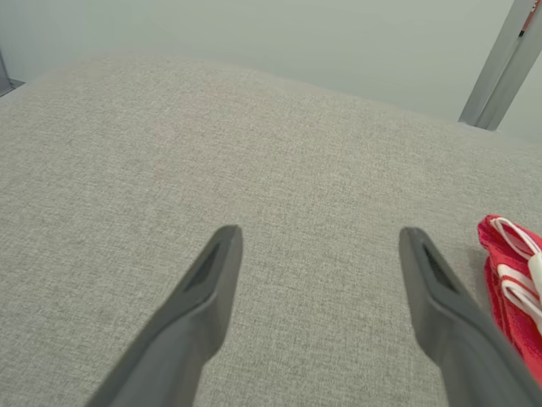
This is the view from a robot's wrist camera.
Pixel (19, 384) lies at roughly 0.182 m from the camera.
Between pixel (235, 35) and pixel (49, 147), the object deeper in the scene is pixel (235, 35).
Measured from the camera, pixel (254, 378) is 0.189 m away.
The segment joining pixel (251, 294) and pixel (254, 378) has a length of 0.046 m.
